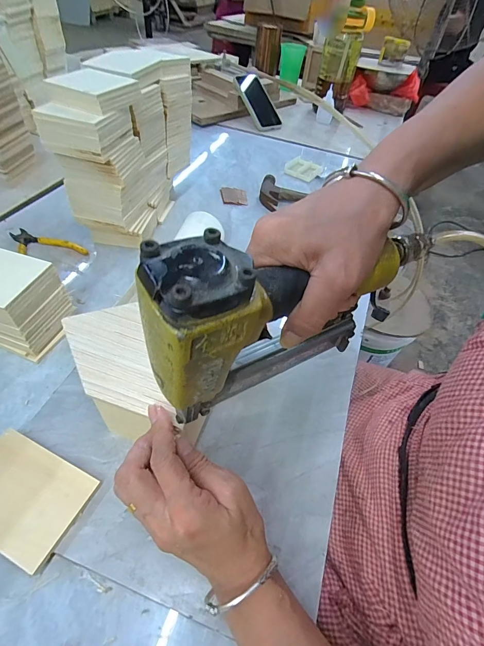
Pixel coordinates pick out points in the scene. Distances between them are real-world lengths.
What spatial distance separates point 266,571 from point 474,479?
0.474 ft

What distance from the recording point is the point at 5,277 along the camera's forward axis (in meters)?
0.355

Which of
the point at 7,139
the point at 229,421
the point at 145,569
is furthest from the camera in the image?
the point at 7,139

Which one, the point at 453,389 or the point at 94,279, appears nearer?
the point at 453,389

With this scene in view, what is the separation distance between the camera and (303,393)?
37.7 centimetres

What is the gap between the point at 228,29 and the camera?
1.747m

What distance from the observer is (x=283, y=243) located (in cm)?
18.3

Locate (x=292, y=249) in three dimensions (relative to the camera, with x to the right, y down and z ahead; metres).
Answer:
(0.028, -0.040, 0.183)

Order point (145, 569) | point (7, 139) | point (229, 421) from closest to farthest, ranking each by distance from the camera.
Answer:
1. point (145, 569)
2. point (229, 421)
3. point (7, 139)

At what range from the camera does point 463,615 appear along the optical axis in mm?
174

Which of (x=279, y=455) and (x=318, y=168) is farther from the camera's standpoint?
(x=318, y=168)

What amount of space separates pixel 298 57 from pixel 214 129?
0.466 m

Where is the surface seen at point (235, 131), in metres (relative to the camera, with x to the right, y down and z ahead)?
(-0.018, -0.503, 0.877)

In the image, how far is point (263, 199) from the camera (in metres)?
0.646

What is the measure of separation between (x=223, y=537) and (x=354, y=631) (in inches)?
6.66

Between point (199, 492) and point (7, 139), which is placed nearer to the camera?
point (199, 492)

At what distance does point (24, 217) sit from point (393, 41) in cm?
113.0

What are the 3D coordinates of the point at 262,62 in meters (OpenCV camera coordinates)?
(0.076, -0.955, 1.224)

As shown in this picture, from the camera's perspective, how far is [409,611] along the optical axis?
255 millimetres

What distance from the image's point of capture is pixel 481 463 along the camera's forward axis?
0.193 m

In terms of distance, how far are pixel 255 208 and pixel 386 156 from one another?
484 mm

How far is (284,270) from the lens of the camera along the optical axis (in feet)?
0.621

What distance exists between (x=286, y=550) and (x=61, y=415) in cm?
24.7
